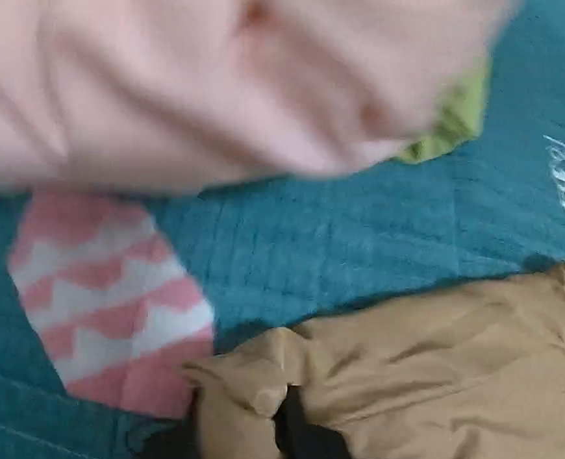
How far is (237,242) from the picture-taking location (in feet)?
0.46

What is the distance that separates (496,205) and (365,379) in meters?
0.12

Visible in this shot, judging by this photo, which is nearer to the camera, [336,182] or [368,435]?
[368,435]

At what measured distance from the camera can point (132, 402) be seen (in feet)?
0.36

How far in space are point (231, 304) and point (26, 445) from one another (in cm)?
8.6

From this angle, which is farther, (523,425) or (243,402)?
(523,425)

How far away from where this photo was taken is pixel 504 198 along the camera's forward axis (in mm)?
179

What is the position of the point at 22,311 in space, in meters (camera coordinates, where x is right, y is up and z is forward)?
(-0.090, -0.025, 0.114)

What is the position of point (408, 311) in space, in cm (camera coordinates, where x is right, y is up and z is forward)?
(4.4, -2.7, 13.1)

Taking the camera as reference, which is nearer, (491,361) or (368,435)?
(368,435)

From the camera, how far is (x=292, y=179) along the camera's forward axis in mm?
157

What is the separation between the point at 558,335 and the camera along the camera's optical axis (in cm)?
14.0

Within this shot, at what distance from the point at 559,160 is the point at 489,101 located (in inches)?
2.32

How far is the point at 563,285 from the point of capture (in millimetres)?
151

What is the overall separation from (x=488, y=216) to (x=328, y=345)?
0.352 ft

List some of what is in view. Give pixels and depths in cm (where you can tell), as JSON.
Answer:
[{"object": "pink garment", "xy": [146, 31]}, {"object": "tan padded jacket", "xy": [452, 400], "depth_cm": 12.0}]

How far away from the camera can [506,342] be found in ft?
0.44

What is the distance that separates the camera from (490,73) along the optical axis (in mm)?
231
